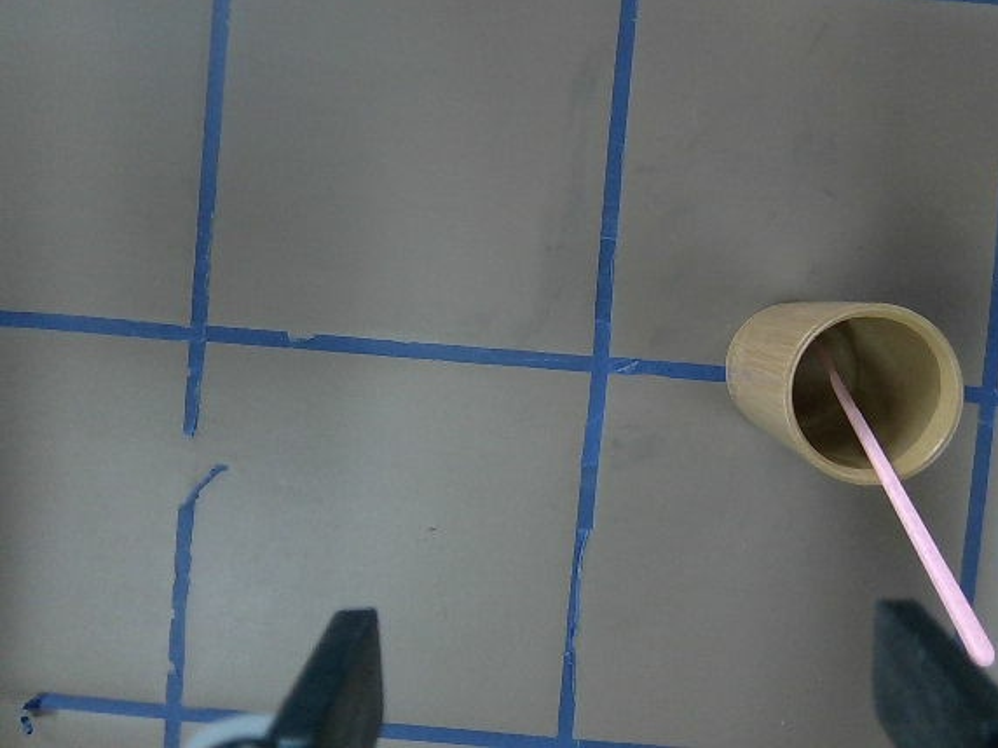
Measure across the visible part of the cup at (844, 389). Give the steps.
Real size ≈ 8.0 cm
Endpoints: (844, 302), (844, 480)
Size in the image = 480 − 302 = 178 px
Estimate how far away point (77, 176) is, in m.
0.488
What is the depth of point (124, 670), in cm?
50.3
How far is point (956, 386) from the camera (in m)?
0.365
